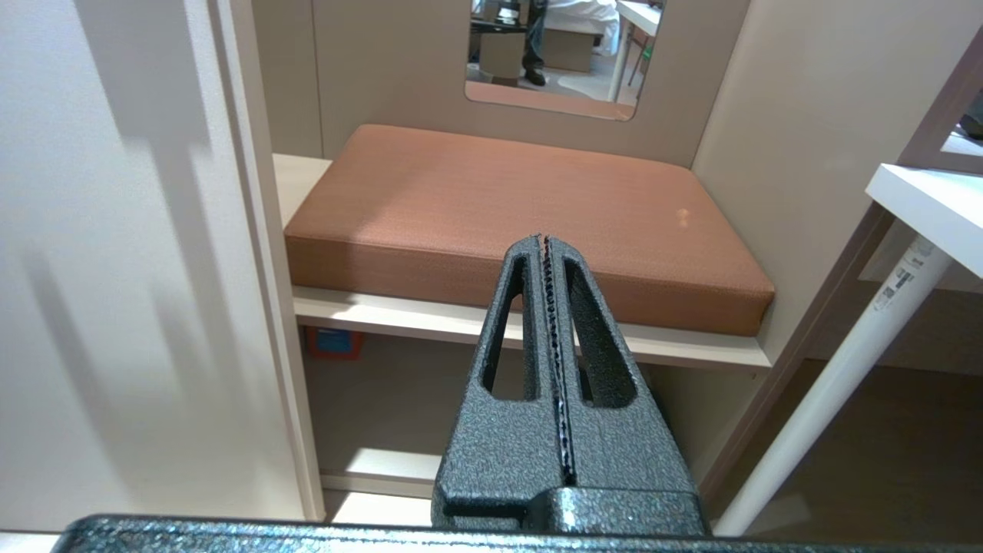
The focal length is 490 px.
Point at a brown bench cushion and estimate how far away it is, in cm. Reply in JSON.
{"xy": [425, 200], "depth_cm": 72.3}
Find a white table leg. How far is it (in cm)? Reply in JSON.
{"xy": [626, 28], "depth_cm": 87.5}
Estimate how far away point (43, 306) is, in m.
0.510
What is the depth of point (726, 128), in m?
0.863
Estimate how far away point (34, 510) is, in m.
0.731
